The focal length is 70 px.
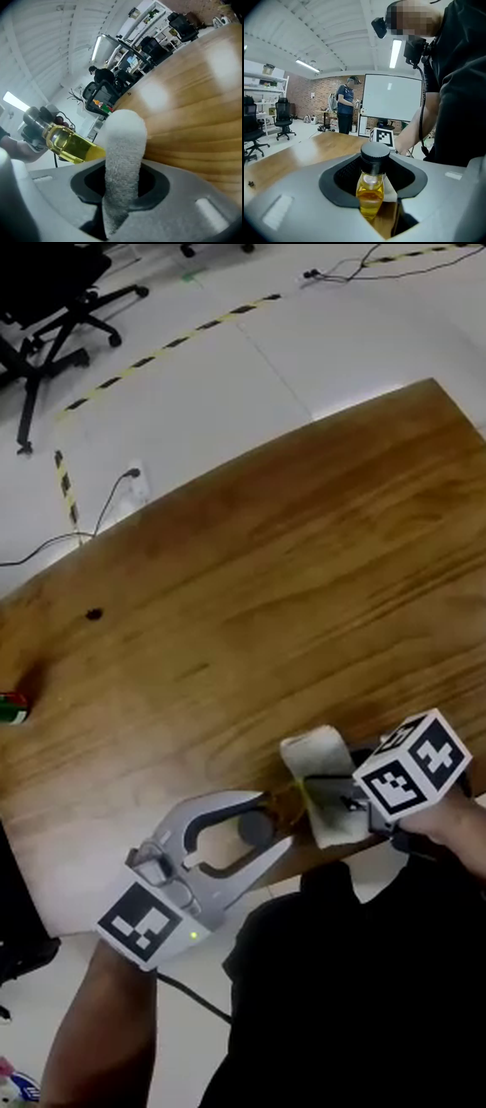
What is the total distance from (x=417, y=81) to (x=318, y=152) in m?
1.750

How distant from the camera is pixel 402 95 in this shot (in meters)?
1.193

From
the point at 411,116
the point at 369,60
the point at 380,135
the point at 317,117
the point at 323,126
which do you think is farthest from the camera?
the point at 317,117

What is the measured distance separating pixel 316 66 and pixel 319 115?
8.362 ft

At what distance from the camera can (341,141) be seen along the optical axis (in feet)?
1.647

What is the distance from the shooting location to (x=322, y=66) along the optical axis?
2.824 metres

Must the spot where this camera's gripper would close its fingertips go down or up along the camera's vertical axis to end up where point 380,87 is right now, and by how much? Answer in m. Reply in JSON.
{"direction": "up", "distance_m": 0.709}

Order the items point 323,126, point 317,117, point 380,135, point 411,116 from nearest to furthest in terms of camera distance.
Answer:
point 380,135, point 411,116, point 323,126, point 317,117

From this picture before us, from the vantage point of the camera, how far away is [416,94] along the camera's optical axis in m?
1.115

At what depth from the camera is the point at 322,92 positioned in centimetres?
340.1

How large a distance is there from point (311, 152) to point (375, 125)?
2763 mm

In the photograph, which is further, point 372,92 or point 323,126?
point 323,126

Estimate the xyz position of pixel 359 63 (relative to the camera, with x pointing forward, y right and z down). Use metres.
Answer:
(2.551, -0.273, -2.468)

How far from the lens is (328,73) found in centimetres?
319.6

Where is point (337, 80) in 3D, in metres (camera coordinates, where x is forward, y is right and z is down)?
(3.165, -1.399, -1.971)

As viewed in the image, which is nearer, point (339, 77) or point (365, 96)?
point (365, 96)

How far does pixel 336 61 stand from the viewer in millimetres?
2211

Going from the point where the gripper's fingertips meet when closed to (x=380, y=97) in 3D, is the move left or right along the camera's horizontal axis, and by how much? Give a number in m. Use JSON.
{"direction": "right", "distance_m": 0.276}

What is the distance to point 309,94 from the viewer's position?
3.579 metres

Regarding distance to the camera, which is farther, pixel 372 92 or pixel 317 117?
pixel 317 117

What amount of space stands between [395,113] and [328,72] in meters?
3.991

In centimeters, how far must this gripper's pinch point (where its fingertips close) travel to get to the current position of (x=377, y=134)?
9.2

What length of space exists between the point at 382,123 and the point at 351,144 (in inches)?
77.58

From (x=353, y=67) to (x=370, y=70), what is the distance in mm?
870

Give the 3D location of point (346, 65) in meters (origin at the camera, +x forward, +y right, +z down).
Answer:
(2.787, -0.905, -2.555)

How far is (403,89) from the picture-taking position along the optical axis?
1.171 m

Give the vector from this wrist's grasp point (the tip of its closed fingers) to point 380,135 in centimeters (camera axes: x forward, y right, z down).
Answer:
(9.2, 2.3, -0.9)
